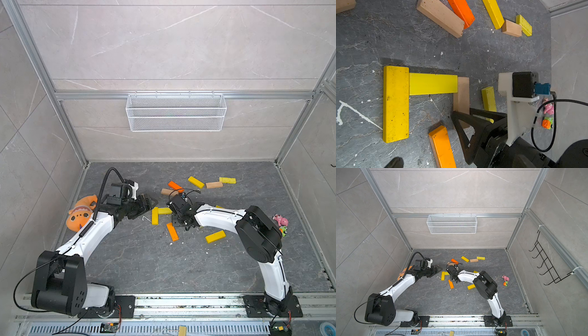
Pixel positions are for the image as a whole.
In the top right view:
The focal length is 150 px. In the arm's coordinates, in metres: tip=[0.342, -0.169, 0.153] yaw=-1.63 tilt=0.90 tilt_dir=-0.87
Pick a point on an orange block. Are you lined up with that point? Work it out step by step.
Orange block: pixel (443, 154)
Where the gripper would land if it went straight down: (392, 134)
Error right in the picture ≈ 0.082 m
Error up in the picture ≈ -0.042 m
Picture right, in the arm's axes = (cos(yaw), sin(yaw)) = (cos(-1.63), sin(-1.63)) = (-0.059, -0.998)
Picture up, in the arm's axes = (-sin(yaw), cos(yaw)) = (0.998, -0.059)
Move = error right × picture right + error up × picture up = 0.082 × (-0.059, -0.998) + (-0.042) × (0.998, -0.059) = (-0.047, -0.079) m
New position = tip + move = (0.342, -0.169) + (-0.047, -0.079) = (0.295, -0.248) m
Distance to move = √((-0.047)² + (-0.079)²) = 0.092 m
Lined up (within 0.02 m)? 0.092 ≥ 0.02, so no
